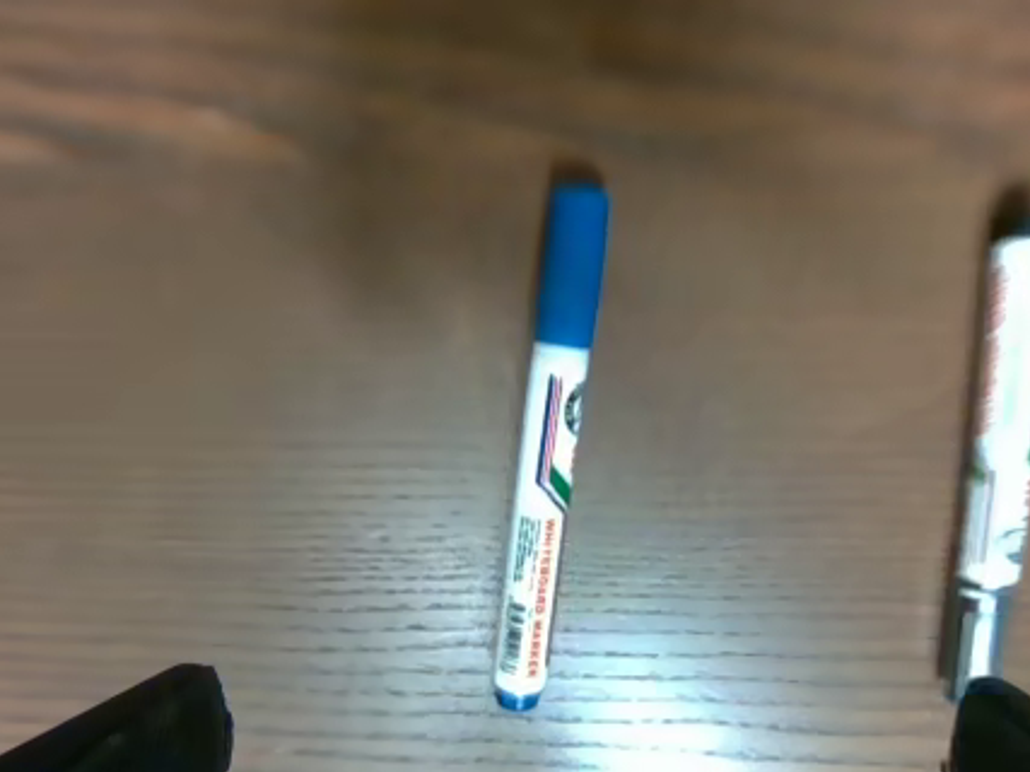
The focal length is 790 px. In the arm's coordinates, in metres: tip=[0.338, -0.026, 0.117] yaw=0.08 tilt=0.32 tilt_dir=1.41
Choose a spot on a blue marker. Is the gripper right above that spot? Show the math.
Blue marker: at (543, 459)
Where the gripper would land: (547, 502)
Error right in the picture ≈ -0.001 m
Error up in the picture ≈ 0.011 m
Picture right, in the arm's axes = (cos(yaw), sin(yaw)) = (cos(0.08), sin(0.08)) = (0.997, 0.080)
Picture up, in the arm's axes = (-sin(yaw), cos(yaw)) = (-0.080, 0.997)
Move = error right × picture right + error up × picture up = -0.001 × (0.997, 0.080) + 0.011 × (-0.080, 0.997) = (-0.002, 0.011) m
New position = tip + move = (0.338, -0.026) + (-0.002, 0.011) = (0.336, -0.015) m
Distance to move = √((-0.002)² + 0.011²) = 0.011 m
Lined up (within 0.02 m)? 0.011 < 0.02, so yes
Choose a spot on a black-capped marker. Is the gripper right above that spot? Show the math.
Black-capped marker: at (1007, 459)
Where the gripper would land: (547, 502)
Error right in the picture ≈ 0.125 m
Error up in the picture ≈ 0.011 m
Picture right, in the arm's axes = (cos(yaw), sin(yaw)) = (cos(0.08), sin(0.08)) = (0.997, 0.080)
Picture up, in the arm's axes = (-sin(yaw), cos(yaw)) = (-0.080, 0.997)
Move = error right × picture right + error up × picture up = 0.125 × (0.997, 0.080) + 0.011 × (-0.080, 0.997) = (0.124, 0.021) m
New position = tip + move = (0.338, -0.026) + (0.124, 0.021) = (0.462, -0.005) m
Distance to move = √(0.124² + 0.021²) = 0.126 m
Lined up (within 0.02 m)? 0.126 ≥ 0.02, so no
